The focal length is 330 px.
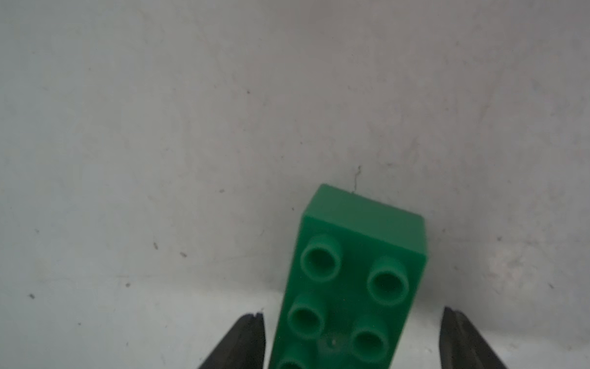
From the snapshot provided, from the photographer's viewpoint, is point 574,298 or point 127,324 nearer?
point 574,298

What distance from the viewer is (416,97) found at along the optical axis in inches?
3.21

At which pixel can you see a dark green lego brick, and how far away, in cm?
(359, 258), 7.7 cm

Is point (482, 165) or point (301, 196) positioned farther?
point (301, 196)

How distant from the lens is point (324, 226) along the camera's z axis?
78 mm

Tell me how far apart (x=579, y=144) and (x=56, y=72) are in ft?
0.50

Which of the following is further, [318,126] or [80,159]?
[80,159]

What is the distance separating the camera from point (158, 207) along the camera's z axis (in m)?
0.12

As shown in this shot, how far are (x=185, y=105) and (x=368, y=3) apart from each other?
60mm

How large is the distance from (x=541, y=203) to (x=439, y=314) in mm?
44

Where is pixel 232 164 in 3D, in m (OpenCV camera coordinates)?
(-0.018, -0.006, 0.105)

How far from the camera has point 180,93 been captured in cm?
10.2

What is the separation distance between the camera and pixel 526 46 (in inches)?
2.71

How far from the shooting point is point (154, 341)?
0.14 m

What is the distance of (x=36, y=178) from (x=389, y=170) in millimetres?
121

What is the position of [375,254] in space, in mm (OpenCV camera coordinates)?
(19, 15, 76)

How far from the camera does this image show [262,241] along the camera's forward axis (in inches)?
4.39

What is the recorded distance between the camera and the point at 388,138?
3.45 inches
